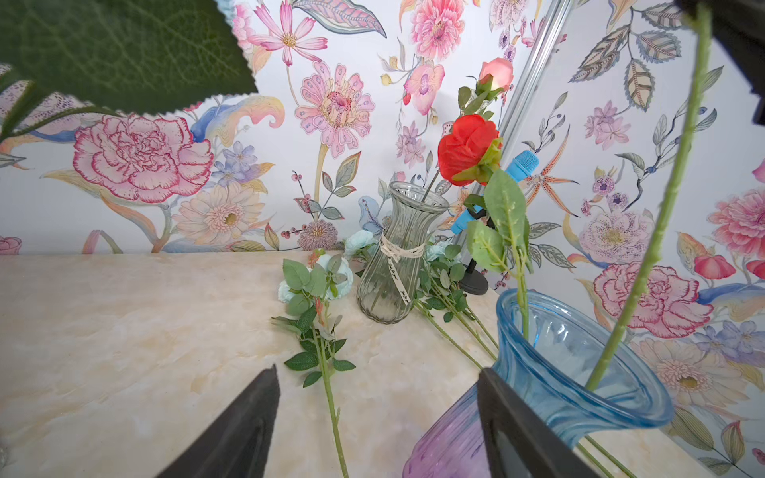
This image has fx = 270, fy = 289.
Q: how far are the fingertips from the vase near (x=546, y=365)?
=> approx 10.7 centimeters
how much left or right till im lined up with the red rose near (x=474, y=140)
=> 9.8 centimeters right, more or less.
How far away along the pointing direction is the red rose near (x=474, y=140) from the gripper fingertips?
=> Approximately 22.2 centimeters.
